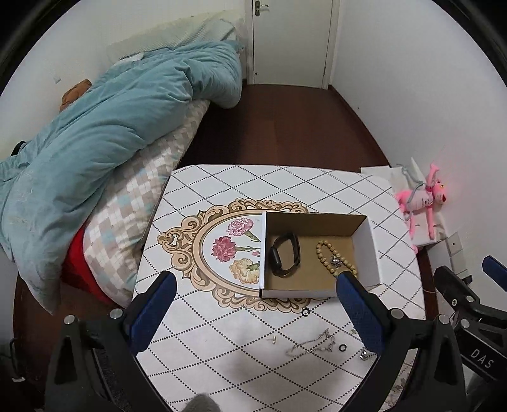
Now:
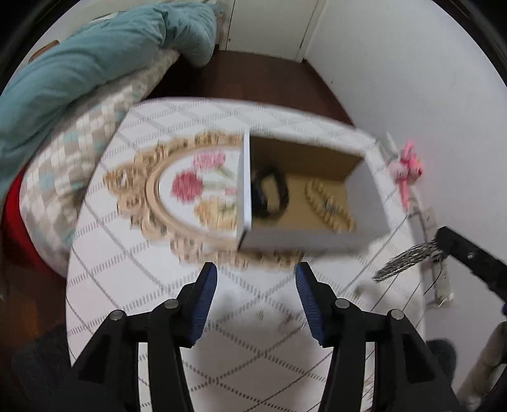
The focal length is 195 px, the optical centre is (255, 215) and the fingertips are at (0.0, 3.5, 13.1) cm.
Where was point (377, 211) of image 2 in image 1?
[373, 266]
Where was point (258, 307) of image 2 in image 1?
[272, 337]
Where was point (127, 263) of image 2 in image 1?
[181, 304]
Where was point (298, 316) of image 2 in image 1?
[303, 344]
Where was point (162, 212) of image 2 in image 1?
[206, 268]
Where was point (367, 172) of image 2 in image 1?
[368, 229]
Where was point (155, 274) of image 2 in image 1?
[201, 312]
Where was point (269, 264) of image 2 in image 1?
[283, 307]
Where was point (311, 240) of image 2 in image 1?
[314, 293]
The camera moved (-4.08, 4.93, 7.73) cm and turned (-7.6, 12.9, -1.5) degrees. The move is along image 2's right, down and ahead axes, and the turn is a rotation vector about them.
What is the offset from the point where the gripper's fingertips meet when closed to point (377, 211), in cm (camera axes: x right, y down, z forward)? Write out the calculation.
Same point in image 1: (373, 266)
Lens distortion: large, but it mostly cancels out here
With the camera's turn undone = (373, 266) rotated by (7.6, -12.9, 1.5) degrees = (317, 238)
Parallax in x = 317 - 377 = -60 px
Pixels from centre = 317 - 255 = 62 px
Depth = (focal length · move right - pixels from centre · move ahead) / parallax = (195 · (-4.08) - 62 · 7.73) / (-60) = (-795.6 - 479.26) / (-60) = -1274.86 / (-60) = 21.2 cm
Right of the camera ≈ 15.5 cm
Down from the camera ≈ -0.5 cm
Offset = (right, down, depth) - fingertips = (15.5, -0.5, 21.2) - (0.0, 3.5, 13.1) = (15.5, -4.0, 8.1) cm
Between the fingers? no
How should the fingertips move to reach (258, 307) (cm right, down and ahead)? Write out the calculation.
Same point in image 1: (272, 337)
Lens distortion: too large to triangulate
Depth ≈ 19.5 cm
Right of the camera ≈ 0.3 cm
Down from the camera ≈ 10.1 cm
Offset = (right, down, depth) - fingertips = (0.3, 10.1, 19.5) - (0.0, 3.5, 13.1) = (0.3, 6.6, 6.4) cm
Between the fingers? no
